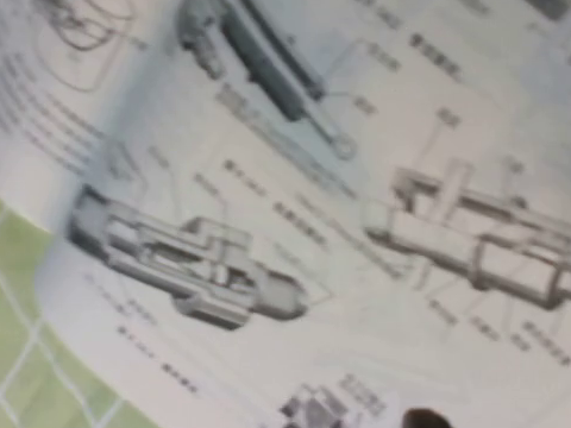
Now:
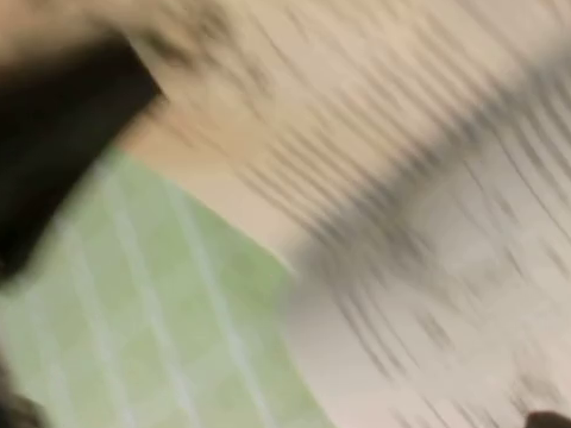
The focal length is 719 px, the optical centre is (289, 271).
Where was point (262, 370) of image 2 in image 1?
[42, 336]
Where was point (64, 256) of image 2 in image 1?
out of view
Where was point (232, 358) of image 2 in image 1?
[13, 332]
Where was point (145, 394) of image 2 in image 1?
out of view
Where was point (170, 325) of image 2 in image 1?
out of view
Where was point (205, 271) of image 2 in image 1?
out of view
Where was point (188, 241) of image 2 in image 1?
out of view
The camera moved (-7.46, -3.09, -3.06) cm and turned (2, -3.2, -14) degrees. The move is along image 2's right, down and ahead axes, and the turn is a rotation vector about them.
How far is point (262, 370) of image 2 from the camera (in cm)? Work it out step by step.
Same point in image 1: (42, 336)
Lens distortion: small
Corrected for the turn = (42, 336) rotated by (-2, 3.2, 14) degrees = (74, 304)
Disparity in x = 74 - 262 = -188 px
Pixels from centre = 74 - 289 = -215 px
Depth = (focal length × move right - pixels from centre × move ahead) / disparity = (719 × (-7.46) - (-215) × (-3.06)) / (-188) = (-5363.74 - 657.9) / (-188) = -6021.64 / (-188) = 32.0 cm
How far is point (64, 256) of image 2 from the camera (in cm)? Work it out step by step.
Same point in image 1: out of view, so can't triangulate
Depth ≈ 43.8 cm
